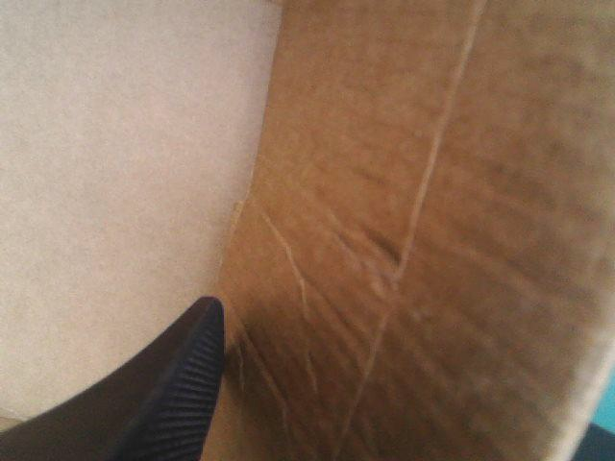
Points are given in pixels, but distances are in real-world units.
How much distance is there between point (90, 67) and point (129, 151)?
27 millimetres

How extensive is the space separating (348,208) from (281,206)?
3.0 centimetres

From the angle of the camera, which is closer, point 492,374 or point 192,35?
point 492,374

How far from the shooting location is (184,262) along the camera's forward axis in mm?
159

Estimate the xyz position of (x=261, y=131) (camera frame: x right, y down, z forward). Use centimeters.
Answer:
(-1.4, -2.4, 14.7)

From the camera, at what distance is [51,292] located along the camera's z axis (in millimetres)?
165

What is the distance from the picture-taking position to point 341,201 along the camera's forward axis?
99 millimetres

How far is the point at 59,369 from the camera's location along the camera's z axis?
17.1 cm

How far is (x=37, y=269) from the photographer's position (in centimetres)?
16.3

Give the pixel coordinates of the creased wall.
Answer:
[404,241]

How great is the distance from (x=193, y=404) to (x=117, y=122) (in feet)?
0.31

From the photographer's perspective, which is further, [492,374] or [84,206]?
[84,206]

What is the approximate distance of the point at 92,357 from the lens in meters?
0.17

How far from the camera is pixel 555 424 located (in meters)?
0.06

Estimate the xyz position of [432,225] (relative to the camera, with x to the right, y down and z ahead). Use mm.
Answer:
(21, 3, 78)

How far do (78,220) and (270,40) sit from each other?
86 mm

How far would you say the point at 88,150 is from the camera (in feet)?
0.50
